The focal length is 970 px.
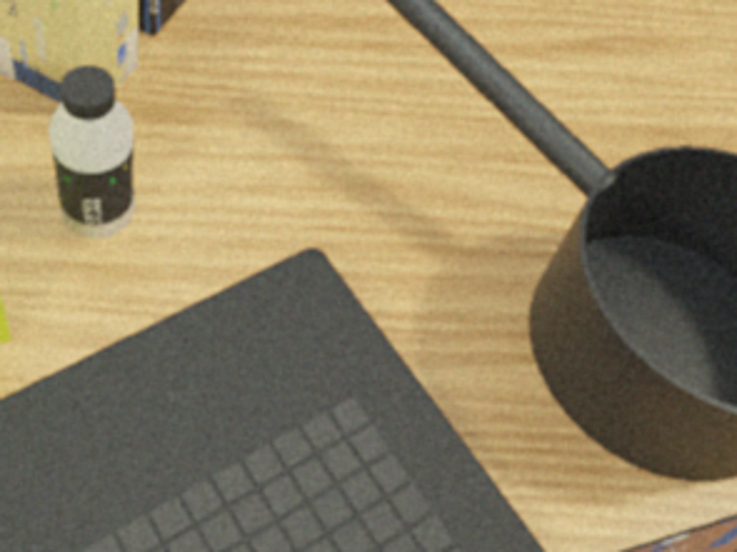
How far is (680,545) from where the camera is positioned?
0.402 meters

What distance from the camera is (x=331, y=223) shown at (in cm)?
63.3

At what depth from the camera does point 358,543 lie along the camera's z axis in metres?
0.521

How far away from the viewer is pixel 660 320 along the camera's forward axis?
638 millimetres

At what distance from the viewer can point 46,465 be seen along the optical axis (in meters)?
0.507
